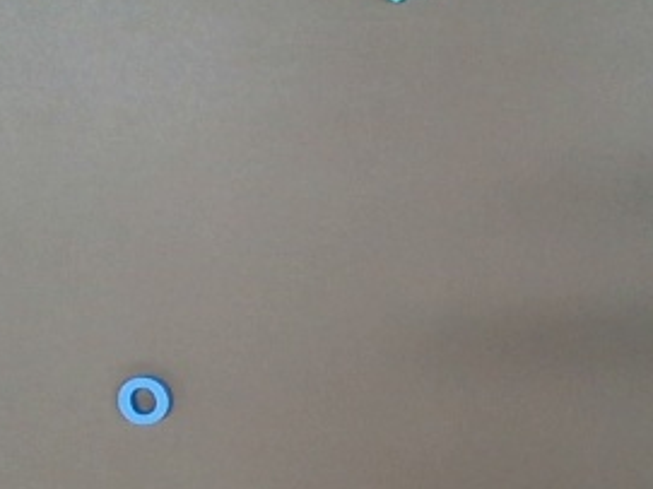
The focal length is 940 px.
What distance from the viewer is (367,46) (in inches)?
22.58

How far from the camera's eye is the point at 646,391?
0.599m

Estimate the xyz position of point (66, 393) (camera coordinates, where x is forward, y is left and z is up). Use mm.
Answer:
(612, 170, -98)

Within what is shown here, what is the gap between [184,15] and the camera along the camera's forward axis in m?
0.574

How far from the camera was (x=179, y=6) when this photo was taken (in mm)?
574

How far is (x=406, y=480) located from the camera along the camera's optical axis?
0.613 m

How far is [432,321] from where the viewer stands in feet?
1.959

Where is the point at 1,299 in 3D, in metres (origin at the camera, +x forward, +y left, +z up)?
(0.604, 0.208, -0.036)

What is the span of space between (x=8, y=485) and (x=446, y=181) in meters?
0.353

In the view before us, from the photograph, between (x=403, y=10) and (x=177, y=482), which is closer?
(x=403, y=10)

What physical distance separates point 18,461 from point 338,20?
354mm

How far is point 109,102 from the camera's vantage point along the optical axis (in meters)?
0.583

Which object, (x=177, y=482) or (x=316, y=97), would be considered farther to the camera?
(x=177, y=482)

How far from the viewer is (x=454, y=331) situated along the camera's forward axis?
1.960 ft

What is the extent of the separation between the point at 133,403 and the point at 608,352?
310mm

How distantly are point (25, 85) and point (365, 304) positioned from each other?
250 mm

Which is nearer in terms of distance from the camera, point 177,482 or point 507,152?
point 507,152

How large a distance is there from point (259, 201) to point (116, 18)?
0.458ft

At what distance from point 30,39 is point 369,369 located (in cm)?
29.4

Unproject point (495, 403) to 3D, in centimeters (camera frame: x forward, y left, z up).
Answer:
(60.4, -11.0, -10.4)

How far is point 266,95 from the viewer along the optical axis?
22.83 inches
